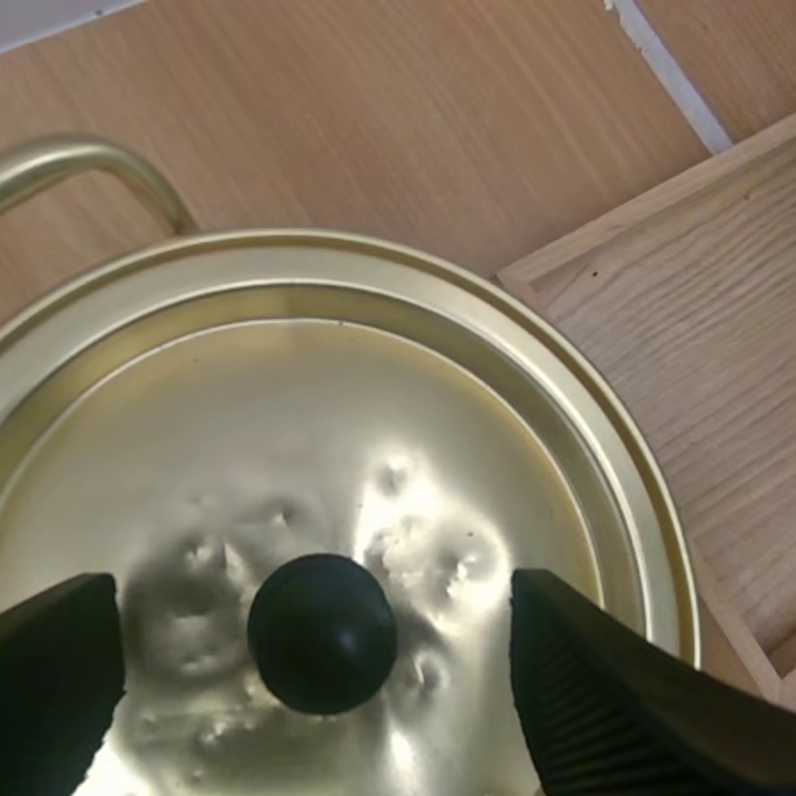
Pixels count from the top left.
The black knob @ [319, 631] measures 2.5 centimeters across.
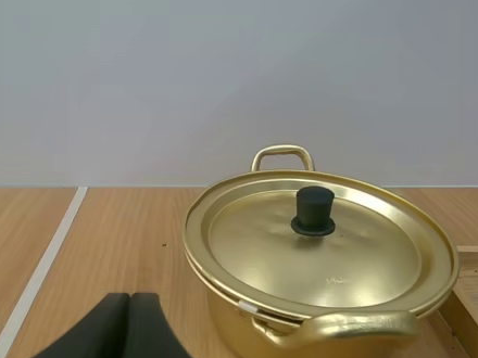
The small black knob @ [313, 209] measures 2.0 centimeters across.
